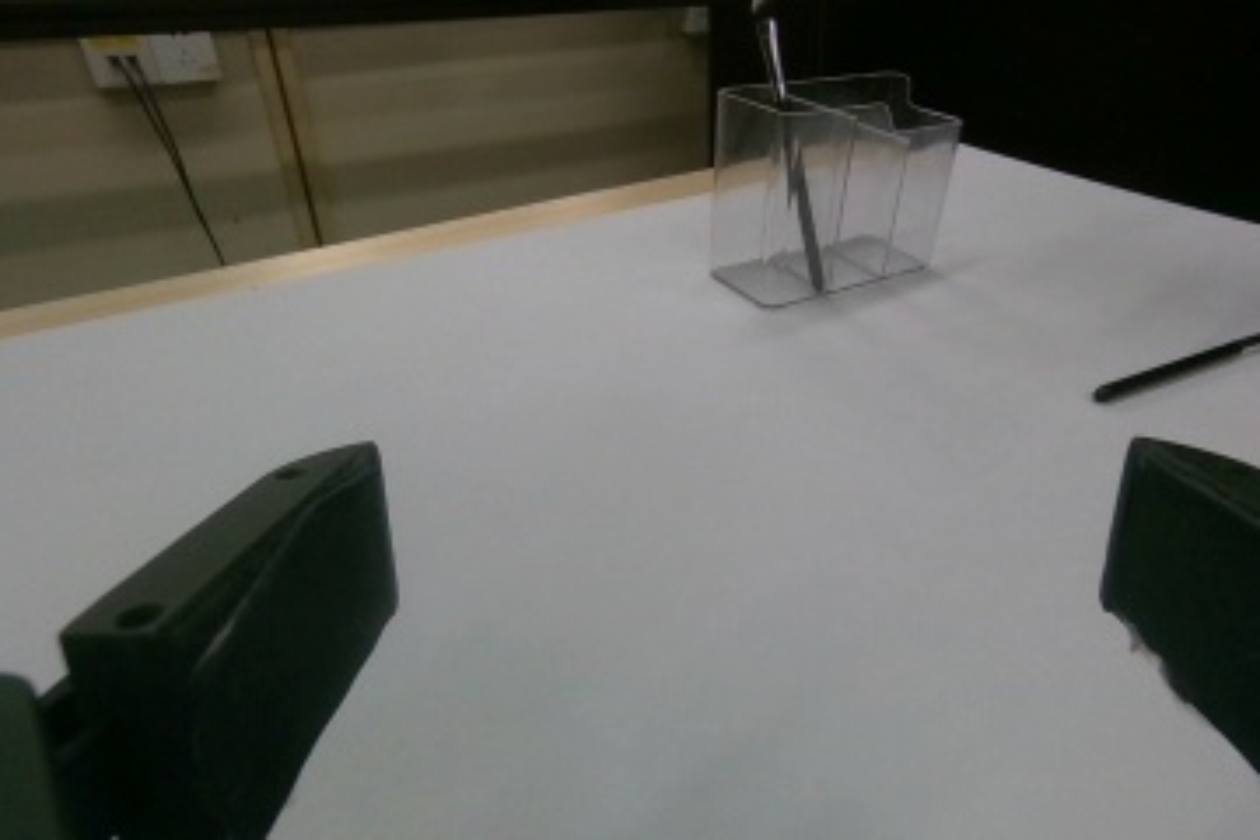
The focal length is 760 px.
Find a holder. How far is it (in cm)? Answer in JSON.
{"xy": [848, 148], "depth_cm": 37.2}
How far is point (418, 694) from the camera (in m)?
0.20
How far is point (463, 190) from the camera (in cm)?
154.2
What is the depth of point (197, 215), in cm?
127.1
